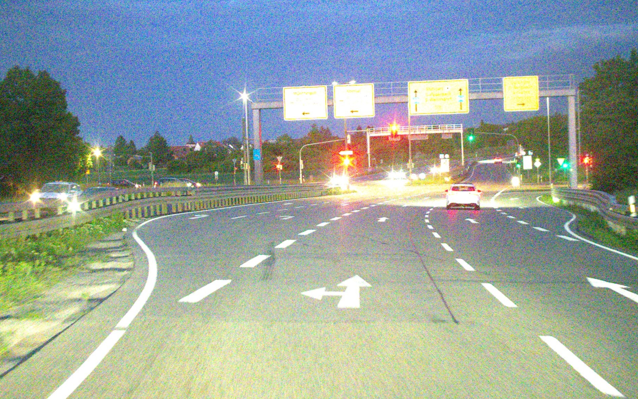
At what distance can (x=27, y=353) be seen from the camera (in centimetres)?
1112

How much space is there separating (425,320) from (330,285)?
4.27 meters

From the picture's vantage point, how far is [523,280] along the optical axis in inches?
711

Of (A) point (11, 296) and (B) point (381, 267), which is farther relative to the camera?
(B) point (381, 267)

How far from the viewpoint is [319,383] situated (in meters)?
8.71

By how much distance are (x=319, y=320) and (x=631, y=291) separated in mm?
5729

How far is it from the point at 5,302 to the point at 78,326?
2270 mm

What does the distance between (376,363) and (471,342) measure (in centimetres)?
172

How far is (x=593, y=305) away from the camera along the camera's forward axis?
14322 millimetres

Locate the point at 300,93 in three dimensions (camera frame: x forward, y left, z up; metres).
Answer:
(79.92, 1.24, 7.22)

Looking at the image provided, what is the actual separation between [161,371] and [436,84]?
70584 mm

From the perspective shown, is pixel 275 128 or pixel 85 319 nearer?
pixel 85 319

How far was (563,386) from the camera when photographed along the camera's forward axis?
28.6 feet

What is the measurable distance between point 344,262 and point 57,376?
41.8ft

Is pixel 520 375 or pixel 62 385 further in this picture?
pixel 520 375

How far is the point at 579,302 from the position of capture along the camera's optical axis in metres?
14.8

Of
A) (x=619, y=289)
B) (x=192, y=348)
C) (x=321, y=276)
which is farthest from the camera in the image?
(x=321, y=276)

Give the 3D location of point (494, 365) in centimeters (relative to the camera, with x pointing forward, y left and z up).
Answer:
(964, -145, -136)

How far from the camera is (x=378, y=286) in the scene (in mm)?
16794

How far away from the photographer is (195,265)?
20.6 meters

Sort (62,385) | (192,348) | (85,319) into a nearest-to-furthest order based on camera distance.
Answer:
(62,385)
(192,348)
(85,319)

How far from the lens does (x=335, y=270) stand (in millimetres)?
19768

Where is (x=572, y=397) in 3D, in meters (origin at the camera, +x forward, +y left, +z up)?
(8.18, -1.78, -1.38)
